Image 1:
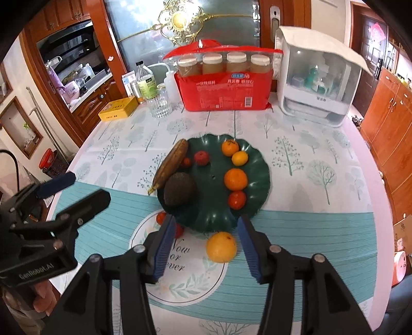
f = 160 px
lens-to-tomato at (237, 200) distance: 285 mm
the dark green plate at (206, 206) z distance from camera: 312 mm
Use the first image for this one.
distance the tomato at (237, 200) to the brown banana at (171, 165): 146 mm
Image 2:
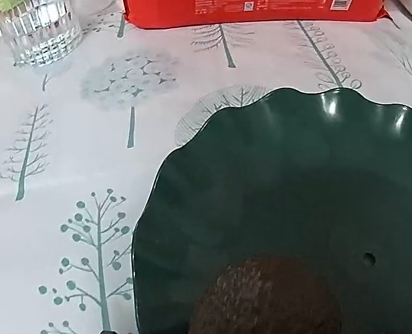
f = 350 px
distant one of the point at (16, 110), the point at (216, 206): the point at (16, 110)
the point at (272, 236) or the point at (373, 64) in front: the point at (272, 236)
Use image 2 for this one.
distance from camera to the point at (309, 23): 345 mm
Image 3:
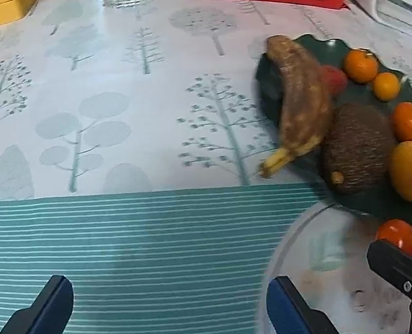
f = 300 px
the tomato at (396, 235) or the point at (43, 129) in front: the tomato at (396, 235)
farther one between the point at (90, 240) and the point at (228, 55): the point at (228, 55)
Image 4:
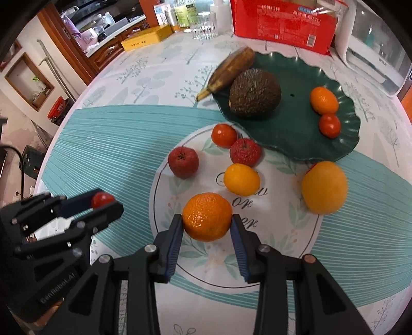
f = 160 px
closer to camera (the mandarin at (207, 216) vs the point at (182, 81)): the mandarin at (207, 216)
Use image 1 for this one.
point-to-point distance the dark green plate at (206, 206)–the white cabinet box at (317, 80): 471 mm
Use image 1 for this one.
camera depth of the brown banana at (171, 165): 311 mm
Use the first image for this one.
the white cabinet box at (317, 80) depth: 309 mm
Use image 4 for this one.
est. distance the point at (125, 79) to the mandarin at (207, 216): 390 mm
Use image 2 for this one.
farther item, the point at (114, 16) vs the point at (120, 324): the point at (114, 16)
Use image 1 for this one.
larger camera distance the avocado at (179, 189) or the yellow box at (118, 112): the yellow box
